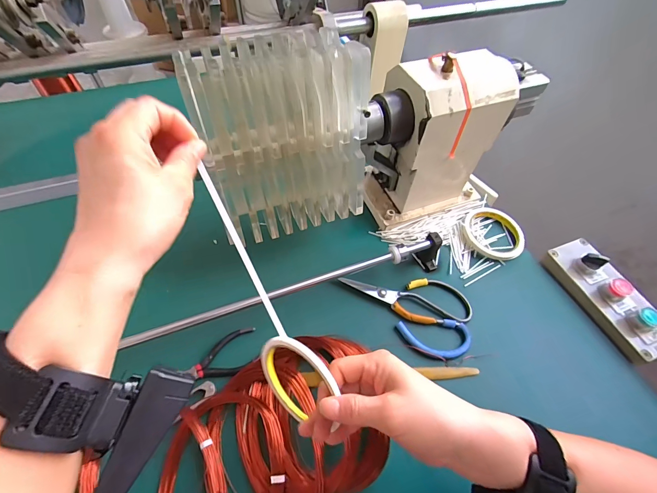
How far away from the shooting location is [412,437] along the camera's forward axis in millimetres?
224

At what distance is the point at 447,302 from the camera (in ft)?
1.487

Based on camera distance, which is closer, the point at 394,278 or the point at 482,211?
the point at 394,278

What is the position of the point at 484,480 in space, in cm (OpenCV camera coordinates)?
(11.2, 16.8, 23.4)

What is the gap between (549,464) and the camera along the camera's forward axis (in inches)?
9.00

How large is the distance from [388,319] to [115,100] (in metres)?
0.748

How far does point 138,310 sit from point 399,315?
1.005ft

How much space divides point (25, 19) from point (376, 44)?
400 millimetres

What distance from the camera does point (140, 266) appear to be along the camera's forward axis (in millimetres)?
188

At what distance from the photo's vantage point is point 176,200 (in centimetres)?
20.1

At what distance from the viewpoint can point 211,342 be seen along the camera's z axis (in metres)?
0.387

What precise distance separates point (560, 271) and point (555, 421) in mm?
204

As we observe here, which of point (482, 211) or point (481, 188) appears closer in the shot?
point (482, 211)

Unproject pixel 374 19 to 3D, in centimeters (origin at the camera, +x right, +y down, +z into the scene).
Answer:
(6.4, -31.8, 45.9)

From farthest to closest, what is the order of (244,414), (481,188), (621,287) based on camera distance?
(481,188) → (621,287) → (244,414)

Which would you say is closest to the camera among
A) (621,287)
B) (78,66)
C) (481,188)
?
(78,66)

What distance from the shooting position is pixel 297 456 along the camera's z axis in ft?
1.093

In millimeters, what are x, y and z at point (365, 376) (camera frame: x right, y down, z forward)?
(29, 100, 253)

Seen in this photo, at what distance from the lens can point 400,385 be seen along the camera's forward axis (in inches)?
9.34

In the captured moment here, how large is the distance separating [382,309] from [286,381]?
0.503ft

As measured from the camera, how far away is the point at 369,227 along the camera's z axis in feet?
1.681

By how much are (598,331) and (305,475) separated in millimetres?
419

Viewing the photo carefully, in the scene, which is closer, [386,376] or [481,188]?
[386,376]
